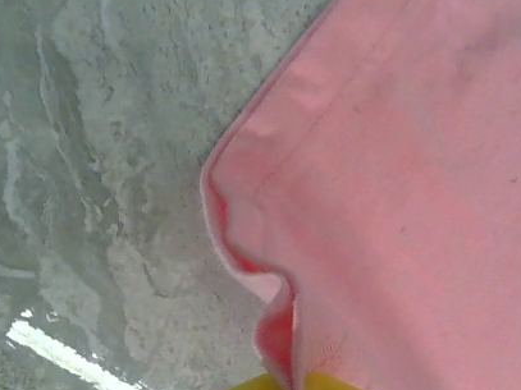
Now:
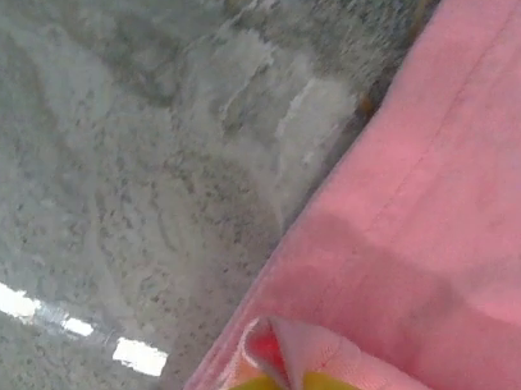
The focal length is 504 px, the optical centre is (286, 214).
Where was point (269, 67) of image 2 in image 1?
out of view
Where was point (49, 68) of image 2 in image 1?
out of view
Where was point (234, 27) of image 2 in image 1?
out of view
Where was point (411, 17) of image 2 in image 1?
out of view
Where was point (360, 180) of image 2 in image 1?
out of view
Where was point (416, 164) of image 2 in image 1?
out of view
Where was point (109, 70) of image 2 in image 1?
out of view
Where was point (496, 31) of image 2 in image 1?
out of view
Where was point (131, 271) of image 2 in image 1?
out of view
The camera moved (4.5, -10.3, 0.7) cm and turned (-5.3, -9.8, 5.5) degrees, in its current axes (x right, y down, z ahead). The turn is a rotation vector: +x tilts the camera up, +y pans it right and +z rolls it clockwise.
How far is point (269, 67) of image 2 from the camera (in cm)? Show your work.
In image 1: out of view, so can't triangulate
Depth by eye ≈ 11.2 cm
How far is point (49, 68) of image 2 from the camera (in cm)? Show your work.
In image 1: out of view, so can't triangulate
Depth by eye ≈ 10.3 cm
